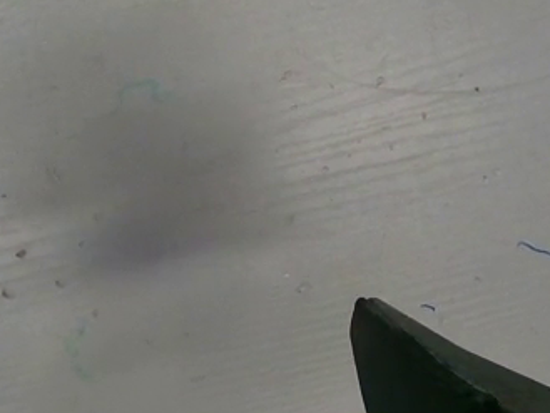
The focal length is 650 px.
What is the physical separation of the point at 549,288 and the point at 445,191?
56 millimetres

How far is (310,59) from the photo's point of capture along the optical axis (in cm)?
20.2

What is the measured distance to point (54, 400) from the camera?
22.1 centimetres

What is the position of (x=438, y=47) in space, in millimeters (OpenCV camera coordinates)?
(50, -49, 208)

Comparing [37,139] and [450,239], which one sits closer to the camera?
[37,139]

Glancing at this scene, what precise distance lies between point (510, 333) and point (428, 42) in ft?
0.363

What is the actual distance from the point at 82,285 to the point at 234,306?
0.052m

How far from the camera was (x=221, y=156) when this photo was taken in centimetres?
20.6

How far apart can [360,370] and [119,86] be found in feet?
0.353

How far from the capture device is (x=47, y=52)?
0.611 feet

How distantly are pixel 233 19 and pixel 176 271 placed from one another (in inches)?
3.26

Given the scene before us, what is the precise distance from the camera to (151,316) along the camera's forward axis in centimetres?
21.8

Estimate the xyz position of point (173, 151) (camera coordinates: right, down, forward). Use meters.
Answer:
(-0.032, -0.017, 0.202)

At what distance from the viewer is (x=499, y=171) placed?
0.739 feet

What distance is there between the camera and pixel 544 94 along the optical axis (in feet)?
0.721

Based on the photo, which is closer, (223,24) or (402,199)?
(223,24)

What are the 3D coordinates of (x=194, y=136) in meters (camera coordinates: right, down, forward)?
(-0.025, -0.022, 0.202)

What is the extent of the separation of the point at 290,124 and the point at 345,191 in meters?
0.029

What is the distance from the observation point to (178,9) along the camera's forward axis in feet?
0.622

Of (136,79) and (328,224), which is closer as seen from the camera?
(136,79)

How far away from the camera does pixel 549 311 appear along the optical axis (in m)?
0.246
